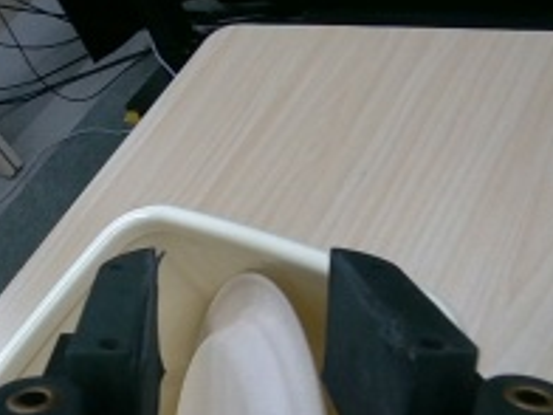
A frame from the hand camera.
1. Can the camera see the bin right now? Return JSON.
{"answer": true}
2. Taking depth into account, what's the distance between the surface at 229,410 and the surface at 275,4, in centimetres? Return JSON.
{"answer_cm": 146.0}
